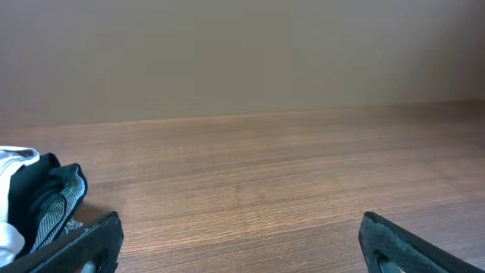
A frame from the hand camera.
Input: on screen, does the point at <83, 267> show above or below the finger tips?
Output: Below
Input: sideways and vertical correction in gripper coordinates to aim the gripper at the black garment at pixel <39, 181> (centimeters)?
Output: Left by 21.3 centimeters / down by 8.2 centimeters
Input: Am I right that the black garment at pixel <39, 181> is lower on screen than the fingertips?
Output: No
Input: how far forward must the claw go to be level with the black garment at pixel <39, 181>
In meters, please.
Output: 0.137 meters
